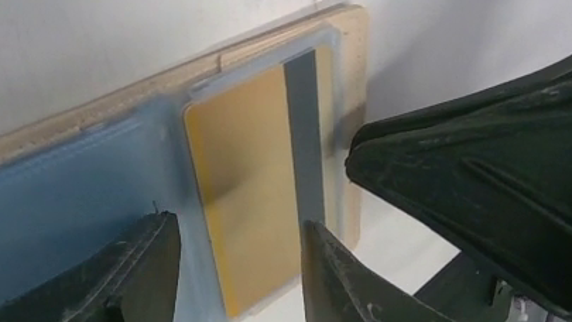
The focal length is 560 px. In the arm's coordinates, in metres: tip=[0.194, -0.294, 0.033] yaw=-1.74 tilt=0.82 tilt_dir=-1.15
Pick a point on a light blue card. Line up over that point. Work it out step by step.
Light blue card: pixel (10, 247)
Going straight down, the gripper lands at: (192, 196)
Gap right in the picture ≈ -0.053 m
Gap up in the picture ≈ 0.006 m, after correcting for the viewing angle (in raw pixels, the point is below the landing spot)
Picture right, in the arm's axes = (cos(yaw), sin(yaw)) = (cos(-1.74), sin(-1.74)) = (-0.168, -0.986)
Picture up, in the arm's axes = (-sin(yaw), cos(yaw)) = (0.986, -0.168)
Move = gap right · picture right + gap up · picture up = -0.053 · (-0.168, -0.986) + 0.006 · (0.986, -0.168) = (0.015, 0.051) m
Target = tip + move = (0.194, -0.294) + (0.015, 0.051) = (0.209, -0.243) m
Length of the move = √(0.015² + 0.051²) = 0.053 m
Lined up already (within 0.02 m)? 0.053 ≥ 0.02, so no
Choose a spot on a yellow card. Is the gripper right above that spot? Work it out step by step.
Yellow card: pixel (242, 189)
Going straight down, the gripper lands at: (192, 196)
Gap right in the picture ≈ 0.019 m
Gap up in the picture ≈ -0.005 m
Picture right, in the arm's axes = (cos(yaw), sin(yaw)) = (cos(-1.74), sin(-1.74)) = (-0.168, -0.986)
Picture up, in the arm's axes = (-sin(yaw), cos(yaw)) = (0.986, -0.168)
Move = gap right · picture right + gap up · picture up = 0.019 · (-0.168, -0.986) + (-0.005) · (0.986, -0.168) = (-0.008, -0.018) m
Target = tip + move = (0.194, -0.294) + (-0.008, -0.018) = (0.186, -0.312) m
Length of the move = √((-0.008)² + (-0.018)²) = 0.01970 m
Lined up (within 0.02 m)? 0.01970 < 0.02, so yes
